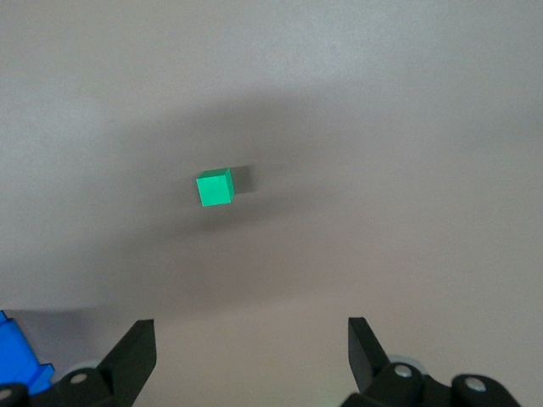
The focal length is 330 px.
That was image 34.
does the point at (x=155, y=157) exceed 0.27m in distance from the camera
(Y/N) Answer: Y.
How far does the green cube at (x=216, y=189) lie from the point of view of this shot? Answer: 0.389m.
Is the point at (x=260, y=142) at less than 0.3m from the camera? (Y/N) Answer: N.
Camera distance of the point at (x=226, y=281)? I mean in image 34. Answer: 0.476m.
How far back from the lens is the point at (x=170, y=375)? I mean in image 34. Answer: 0.545m.
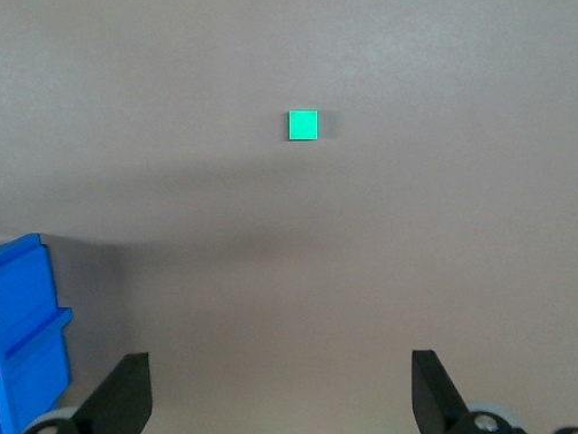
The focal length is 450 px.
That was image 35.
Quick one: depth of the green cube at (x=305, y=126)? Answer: 0.546m.
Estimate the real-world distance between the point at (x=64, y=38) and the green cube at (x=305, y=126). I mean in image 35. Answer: 0.331m.
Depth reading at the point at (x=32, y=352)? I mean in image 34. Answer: 0.534m.
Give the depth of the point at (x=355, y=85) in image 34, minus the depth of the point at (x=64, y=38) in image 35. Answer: -0.199m.
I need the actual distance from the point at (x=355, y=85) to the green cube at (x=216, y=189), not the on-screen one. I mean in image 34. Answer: 0.200m.
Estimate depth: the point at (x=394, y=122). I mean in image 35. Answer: 0.570m.
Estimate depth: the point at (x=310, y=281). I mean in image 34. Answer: 0.471m.
